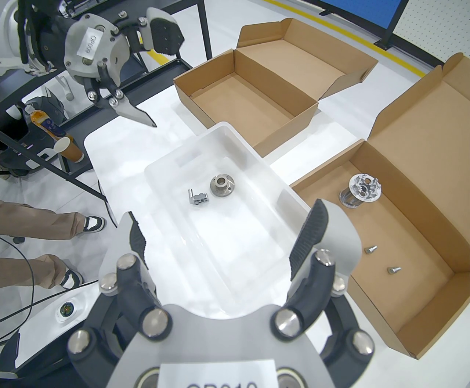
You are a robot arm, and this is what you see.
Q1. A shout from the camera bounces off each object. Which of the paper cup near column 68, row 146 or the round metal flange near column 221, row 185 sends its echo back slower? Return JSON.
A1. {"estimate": "the paper cup"}

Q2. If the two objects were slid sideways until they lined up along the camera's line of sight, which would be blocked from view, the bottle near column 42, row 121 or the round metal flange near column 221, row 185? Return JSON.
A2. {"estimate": "the bottle"}

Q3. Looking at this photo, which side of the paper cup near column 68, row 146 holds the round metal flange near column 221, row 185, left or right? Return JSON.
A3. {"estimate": "right"}

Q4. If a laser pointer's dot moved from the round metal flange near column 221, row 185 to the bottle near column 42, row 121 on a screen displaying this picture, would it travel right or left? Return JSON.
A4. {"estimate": "left"}

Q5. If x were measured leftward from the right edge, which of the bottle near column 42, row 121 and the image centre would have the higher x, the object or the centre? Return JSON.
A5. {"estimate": "the object"}

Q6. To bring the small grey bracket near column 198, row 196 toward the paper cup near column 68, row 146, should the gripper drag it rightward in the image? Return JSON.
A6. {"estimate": "no"}

